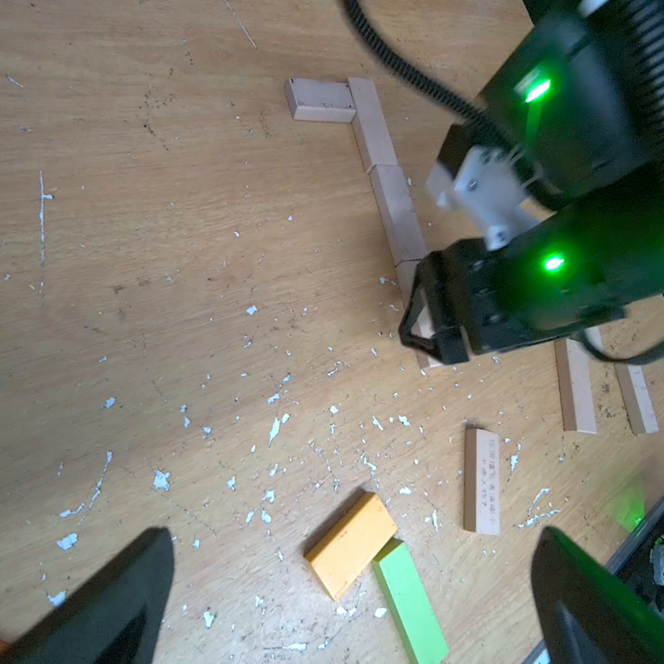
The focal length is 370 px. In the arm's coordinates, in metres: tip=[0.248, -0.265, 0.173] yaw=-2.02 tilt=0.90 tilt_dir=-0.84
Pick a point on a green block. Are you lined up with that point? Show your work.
Green block: at (395, 570)
Going straight down, the gripper lands at: (233, 505)
Error right in the image ~ 0.109 m
Error up in the image ~ -0.041 m
Image right, in the arm's axes = (cos(yaw), sin(yaw)) = (cos(-2.02), sin(-2.02)) = (-0.434, -0.901)
Image up, in the arm's axes = (-sin(yaw), cos(yaw)) = (0.901, -0.434)
Move = error right * image right + error up * image up = 0.109 * (-0.434, -0.901) + (-0.041) * (0.901, -0.434) = (-0.084, -0.080) m
New position = tip + move = (0.248, -0.265) + (-0.084, -0.080) = (0.164, -0.345) m
Distance to move = sqrt((-0.084)**2 + (-0.080)**2) = 0.116 m
Lined up (within 0.02 m)? 0.116 >= 0.02, so no
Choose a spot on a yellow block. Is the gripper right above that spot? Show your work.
Yellow block: at (344, 551)
Going straight down, the gripper lands at: (233, 505)
Error right in the image ~ 0.070 m
Error up in the image ~ -0.027 m
Image right, in the arm's axes = (cos(yaw), sin(yaw)) = (cos(-2.02), sin(-2.02)) = (-0.434, -0.901)
Image up, in the arm's axes = (-sin(yaw), cos(yaw)) = (0.901, -0.434)
Move = error right * image right + error up * image up = 0.070 * (-0.434, -0.901) + (-0.027) * (0.901, -0.434) = (-0.055, -0.051) m
New position = tip + move = (0.248, -0.265) + (-0.055, -0.051) = (0.193, -0.316) m
Distance to move = sqrt((-0.055)**2 + (-0.051)**2) = 0.075 m
Lined up (within 0.02 m)? 0.075 >= 0.02, so no
